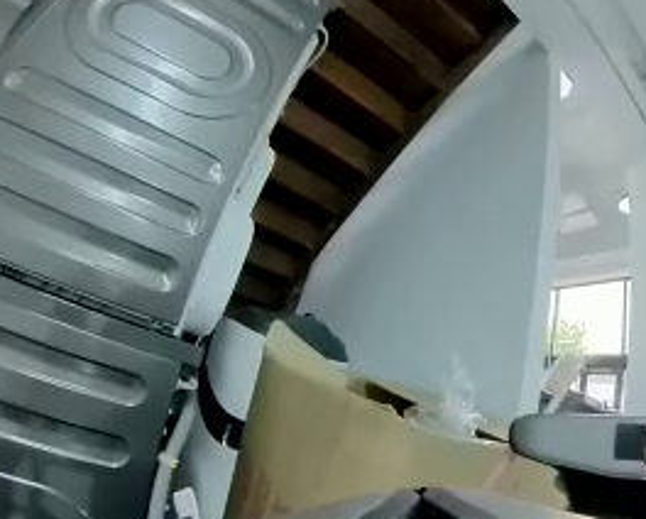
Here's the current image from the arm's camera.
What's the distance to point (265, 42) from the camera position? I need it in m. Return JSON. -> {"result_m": 0.718}
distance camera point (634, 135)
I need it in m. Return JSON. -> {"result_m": 1.406}
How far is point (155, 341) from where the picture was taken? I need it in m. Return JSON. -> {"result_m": 0.542}
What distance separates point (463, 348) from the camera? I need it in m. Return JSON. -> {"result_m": 1.073}
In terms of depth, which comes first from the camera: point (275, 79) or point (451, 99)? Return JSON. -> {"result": "point (275, 79)"}
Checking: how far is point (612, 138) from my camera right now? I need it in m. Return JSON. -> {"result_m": 1.487}
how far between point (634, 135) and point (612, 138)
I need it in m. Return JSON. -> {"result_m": 0.113}
